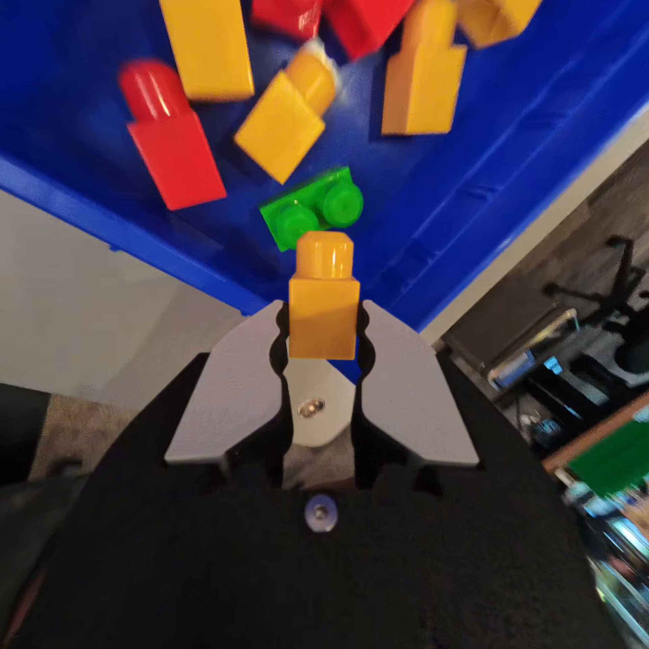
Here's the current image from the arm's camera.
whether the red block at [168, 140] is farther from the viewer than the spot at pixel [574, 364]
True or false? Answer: false
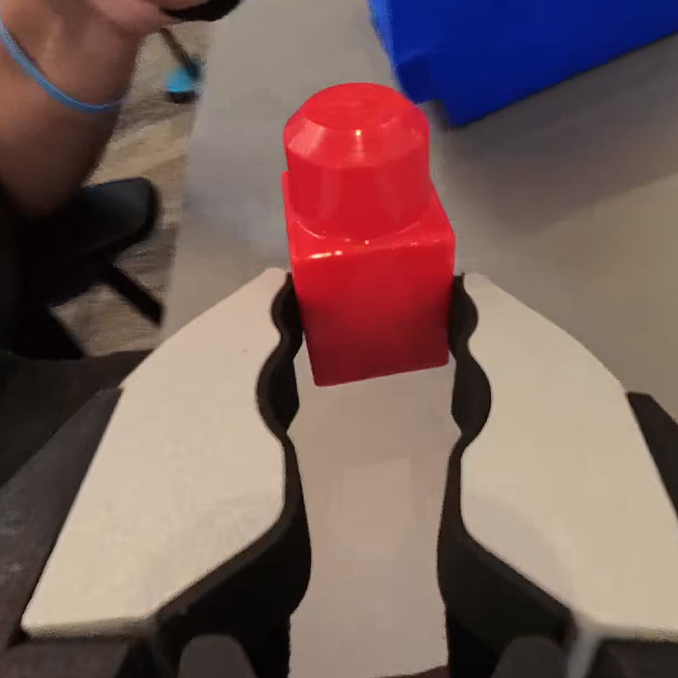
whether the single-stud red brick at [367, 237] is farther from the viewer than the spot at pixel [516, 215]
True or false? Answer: false
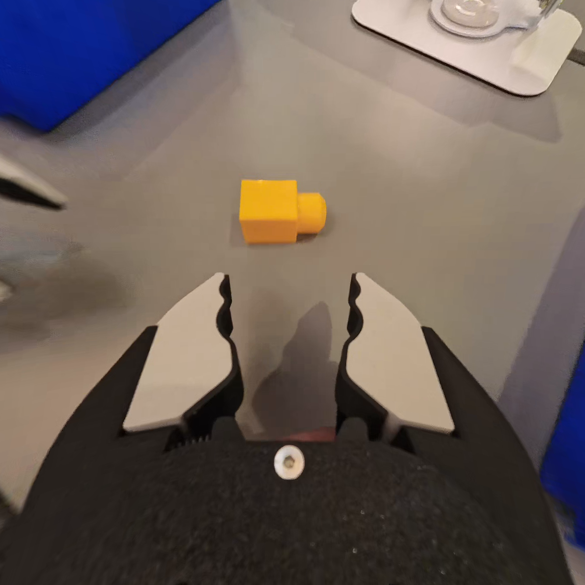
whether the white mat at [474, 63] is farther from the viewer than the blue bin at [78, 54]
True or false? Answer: true
